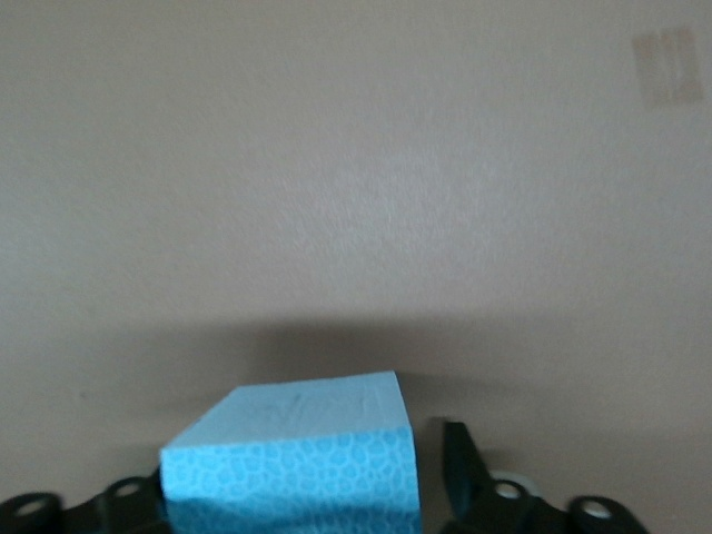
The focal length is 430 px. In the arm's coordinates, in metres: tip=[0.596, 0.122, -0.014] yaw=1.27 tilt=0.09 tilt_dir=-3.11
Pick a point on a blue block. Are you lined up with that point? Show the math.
Blue block: at (296, 463)
Where the gripper would land: (332, 434)
Gap right in the picture ≈ -0.002 m
Gap up in the picture ≈ 0.018 m (as if seen from straight overhead; perspective puts the point's pixel below the landing spot)
Picture right, in the arm's axes = (cos(yaw), sin(yaw)) = (cos(1.27), sin(1.27)) = (0.296, 0.955)
Picture up, in the arm's axes = (-sin(yaw), cos(yaw)) = (-0.955, 0.296)
Move = gap right × picture right + gap up × picture up = -0.002 × (0.296, 0.955) + 0.018 × (-0.955, 0.296) = (-0.018, 0.003) m
Goal = tip + move = (0.596, 0.122) + (-0.018, 0.003) = (0.578, 0.125) m
Length of the move = √((-0.018)² + 0.003²) = 0.018 m
Lined up (within 0.02 m)? 0.018 < 0.02, so yes
